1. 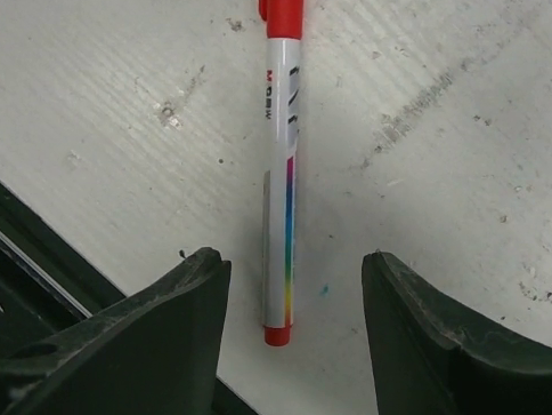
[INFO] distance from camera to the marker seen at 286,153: 16 centimetres
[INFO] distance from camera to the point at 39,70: 17 centimetres
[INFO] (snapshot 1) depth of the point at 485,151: 16 centimetres
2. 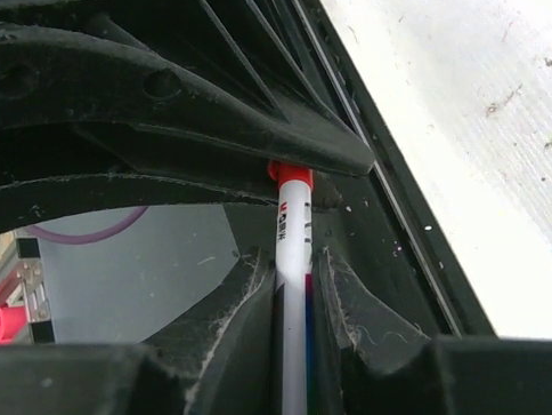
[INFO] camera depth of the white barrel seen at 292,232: 14 centimetres
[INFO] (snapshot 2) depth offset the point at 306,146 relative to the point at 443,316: -13 centimetres
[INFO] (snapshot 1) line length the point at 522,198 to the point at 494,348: 10 centimetres
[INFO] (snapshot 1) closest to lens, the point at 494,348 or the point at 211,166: The point at 494,348
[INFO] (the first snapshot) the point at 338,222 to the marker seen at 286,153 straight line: 3 centimetres
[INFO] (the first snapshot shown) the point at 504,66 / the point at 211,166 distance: 10 centimetres
